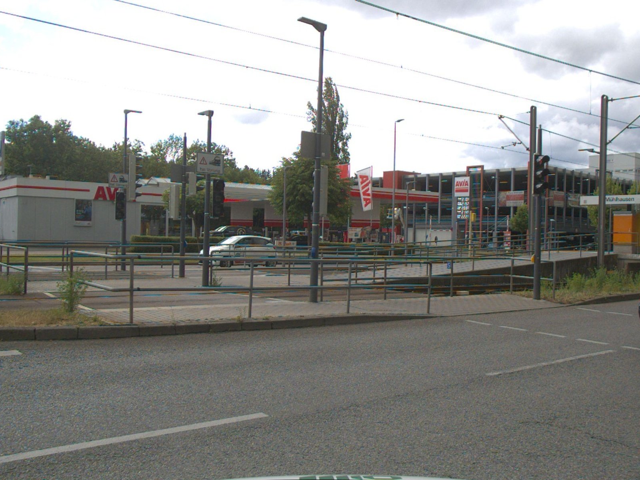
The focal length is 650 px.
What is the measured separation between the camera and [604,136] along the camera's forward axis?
27060 mm

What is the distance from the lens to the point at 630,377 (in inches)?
290

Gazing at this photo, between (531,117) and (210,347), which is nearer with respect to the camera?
(210,347)

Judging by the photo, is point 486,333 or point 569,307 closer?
point 486,333

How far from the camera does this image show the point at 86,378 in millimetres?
6400

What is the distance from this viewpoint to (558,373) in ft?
24.4

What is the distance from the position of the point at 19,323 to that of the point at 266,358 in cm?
355

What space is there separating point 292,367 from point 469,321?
5.18 meters

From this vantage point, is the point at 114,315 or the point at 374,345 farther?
the point at 114,315

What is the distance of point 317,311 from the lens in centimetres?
1110

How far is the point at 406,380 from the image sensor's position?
22.5 feet

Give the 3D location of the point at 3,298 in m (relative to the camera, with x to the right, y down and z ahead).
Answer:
(-6.21, 1.09, 12.66)

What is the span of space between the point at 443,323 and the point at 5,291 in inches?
346

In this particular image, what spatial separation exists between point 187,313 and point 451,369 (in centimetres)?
460

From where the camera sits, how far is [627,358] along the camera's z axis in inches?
337

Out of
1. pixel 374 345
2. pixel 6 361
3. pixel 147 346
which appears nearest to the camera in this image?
pixel 6 361

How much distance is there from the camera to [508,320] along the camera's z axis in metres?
11.9

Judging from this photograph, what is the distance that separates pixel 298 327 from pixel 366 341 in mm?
1305

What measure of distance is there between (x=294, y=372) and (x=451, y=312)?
244 inches

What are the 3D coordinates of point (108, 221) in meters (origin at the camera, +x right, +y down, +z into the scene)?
(-15.37, -1.27, 46.87)

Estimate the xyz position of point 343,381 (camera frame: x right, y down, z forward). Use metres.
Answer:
(0.25, 1.41, 6.74)

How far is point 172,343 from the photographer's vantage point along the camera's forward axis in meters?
8.45

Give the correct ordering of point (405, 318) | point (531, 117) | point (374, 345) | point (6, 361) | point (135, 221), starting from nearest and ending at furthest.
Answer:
point (6, 361) → point (374, 345) → point (405, 318) → point (531, 117) → point (135, 221)
